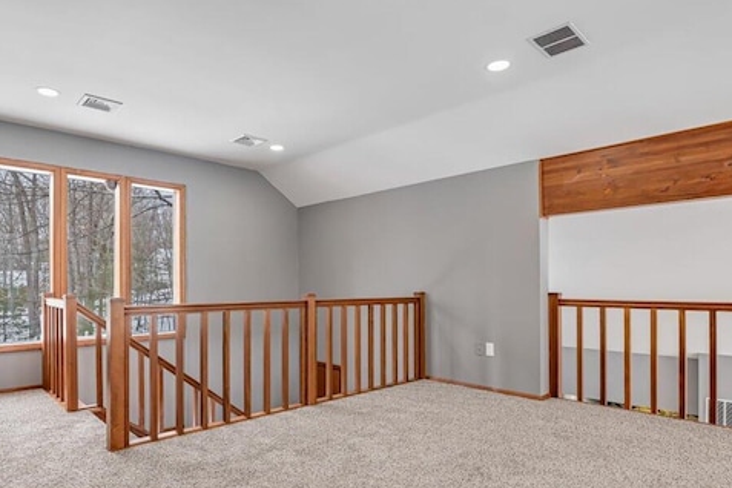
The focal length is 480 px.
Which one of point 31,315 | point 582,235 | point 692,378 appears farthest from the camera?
point 692,378

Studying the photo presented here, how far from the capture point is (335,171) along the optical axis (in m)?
5.54

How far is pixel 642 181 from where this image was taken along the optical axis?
3.96 m

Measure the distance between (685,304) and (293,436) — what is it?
3.07 m

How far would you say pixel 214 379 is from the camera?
212 inches

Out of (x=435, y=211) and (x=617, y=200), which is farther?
(x=435, y=211)

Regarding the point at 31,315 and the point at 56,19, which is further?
the point at 31,315

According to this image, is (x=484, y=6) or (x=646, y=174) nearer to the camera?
(x=484, y=6)

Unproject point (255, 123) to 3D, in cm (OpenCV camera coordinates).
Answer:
(-100, -107, 430)

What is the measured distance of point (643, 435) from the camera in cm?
325

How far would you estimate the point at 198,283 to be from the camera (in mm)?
5328

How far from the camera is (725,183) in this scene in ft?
11.8

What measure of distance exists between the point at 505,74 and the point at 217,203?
11.5ft

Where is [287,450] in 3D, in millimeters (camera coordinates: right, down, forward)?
(-471, 1231, 2770)

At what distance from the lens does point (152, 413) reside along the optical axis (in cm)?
284

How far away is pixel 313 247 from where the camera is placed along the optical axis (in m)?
6.36

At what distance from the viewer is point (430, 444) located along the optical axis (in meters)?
2.94

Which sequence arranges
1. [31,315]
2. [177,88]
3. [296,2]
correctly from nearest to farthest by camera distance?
[296,2] < [177,88] < [31,315]

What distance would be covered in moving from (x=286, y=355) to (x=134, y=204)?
255 cm

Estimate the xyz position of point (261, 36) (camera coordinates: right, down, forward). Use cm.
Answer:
(-61, -119, 280)

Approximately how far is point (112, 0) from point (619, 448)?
3.74 meters

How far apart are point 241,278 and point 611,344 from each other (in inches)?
239

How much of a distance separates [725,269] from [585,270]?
1509mm
